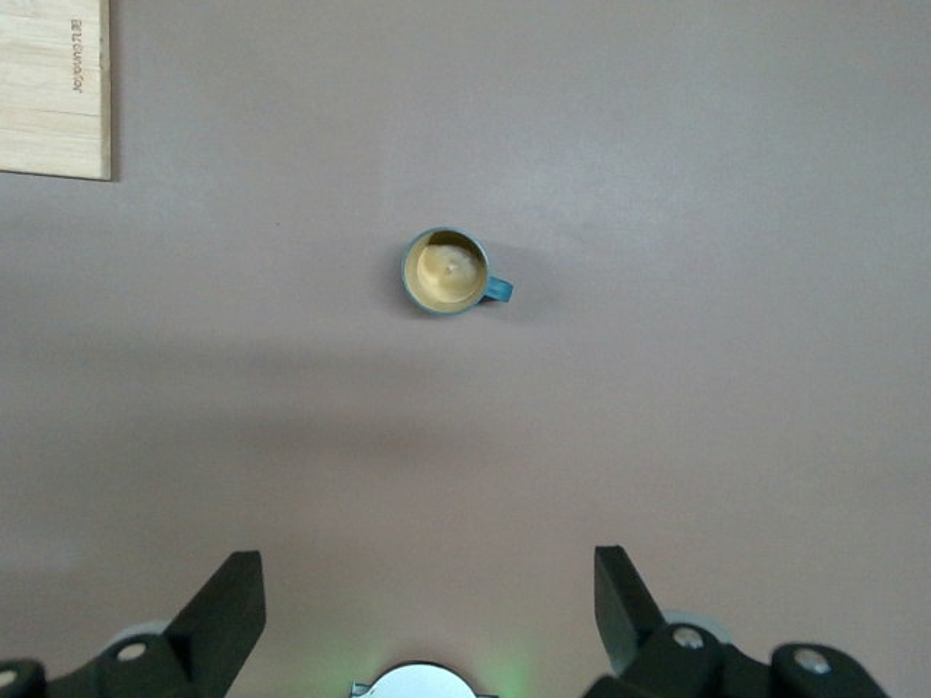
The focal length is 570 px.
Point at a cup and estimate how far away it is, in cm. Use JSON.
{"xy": [447, 277], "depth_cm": 61.9}
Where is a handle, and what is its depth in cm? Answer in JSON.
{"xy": [499, 290], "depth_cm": 58.3}
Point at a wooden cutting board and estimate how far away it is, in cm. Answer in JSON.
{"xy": [53, 39], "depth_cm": 57.4}
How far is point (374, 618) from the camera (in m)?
0.690
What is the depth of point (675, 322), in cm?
62.0
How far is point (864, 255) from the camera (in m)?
0.601
